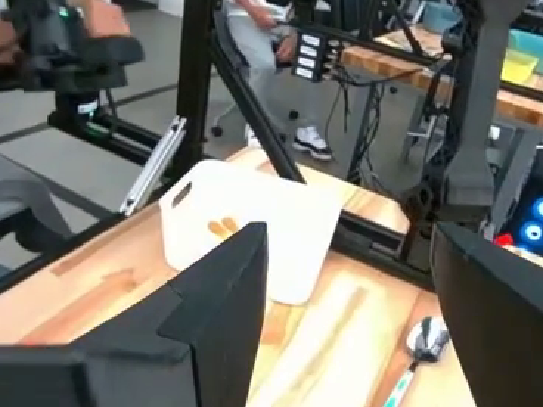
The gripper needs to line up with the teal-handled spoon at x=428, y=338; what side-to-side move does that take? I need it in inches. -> Right by 4.3 in.
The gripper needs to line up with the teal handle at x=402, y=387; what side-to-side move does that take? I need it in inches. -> Right by 2.9 in.
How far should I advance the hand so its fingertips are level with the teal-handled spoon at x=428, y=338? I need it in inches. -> ~12.5 in.
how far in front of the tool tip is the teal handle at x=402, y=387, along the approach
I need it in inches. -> ~10.4 in.
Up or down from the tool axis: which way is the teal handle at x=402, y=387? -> Down.
